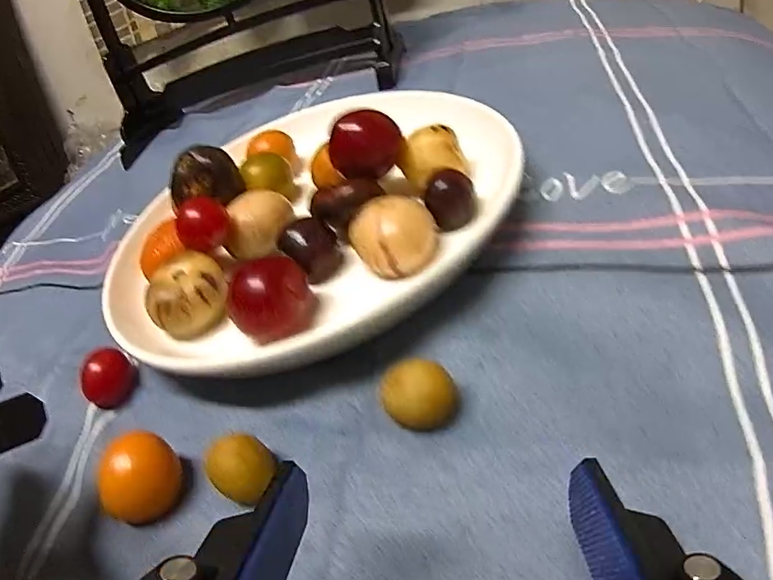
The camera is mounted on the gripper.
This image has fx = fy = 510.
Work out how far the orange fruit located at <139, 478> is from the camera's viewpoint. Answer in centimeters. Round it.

16

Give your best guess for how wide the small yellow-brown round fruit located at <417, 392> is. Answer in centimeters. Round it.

3

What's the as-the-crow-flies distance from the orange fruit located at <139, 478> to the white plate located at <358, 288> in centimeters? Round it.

13

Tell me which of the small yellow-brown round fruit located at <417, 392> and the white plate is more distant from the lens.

white plate

